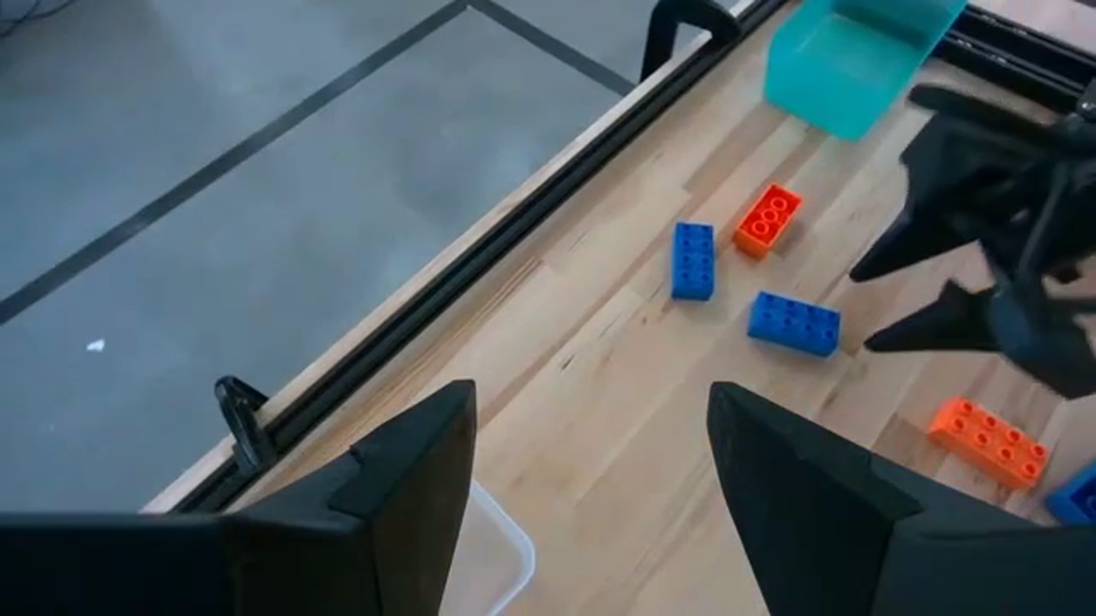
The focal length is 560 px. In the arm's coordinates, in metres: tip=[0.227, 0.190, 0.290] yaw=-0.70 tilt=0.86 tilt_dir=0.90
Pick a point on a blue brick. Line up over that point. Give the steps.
Blue brick: at (793, 324)
Where the gripper would land: (585, 560)
Offset right in the image ~ 0.163 m
Offset up in the image ~ 0.163 m
Image right, in the arm's axes = (cos(yaw), sin(yaw)) = (cos(-0.70), sin(-0.70)) = (0.765, -0.644)
Image up, in the arm's axes = (-sin(yaw), cos(yaw)) = (0.644, 0.765)
Move = offset right * image right + offset up * image up = 0.163 * (0.765, -0.644) + 0.163 * (0.644, 0.765) = (0.230, 0.020) m
New position = tip + move = (0.227, 0.190) + (0.230, 0.020) = (0.457, 0.210) m
Length of the move = sqrt(0.230**2 + 0.020**2) = 0.231 m
Already lined up (within 0.02 m)? 0.231 >= 0.02, so no
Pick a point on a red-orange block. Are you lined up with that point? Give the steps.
Red-orange block: at (980, 437)
Where the gripper would land: (585, 560)
Offset right in the image ~ 0.275 m
Offset up in the image ~ 0.074 m
Image right, in the arm's axes = (cos(yaw), sin(yaw)) = (cos(-0.70), sin(-0.70)) = (0.765, -0.644)
Image up, in the arm's axes = (-sin(yaw), cos(yaw)) = (0.644, 0.765)
Move = offset right * image right + offset up * image up = 0.275 * (0.765, -0.644) + 0.074 * (0.644, 0.765) = (0.258, -0.120) m
New position = tip + move = (0.227, 0.190) + (0.258, -0.120) = (0.485, 0.070) m
Length of the move = sqrt(0.258**2 + (-0.120)**2) = 0.285 m
Lined up (within 0.02 m)? 0.285 >= 0.02, so no
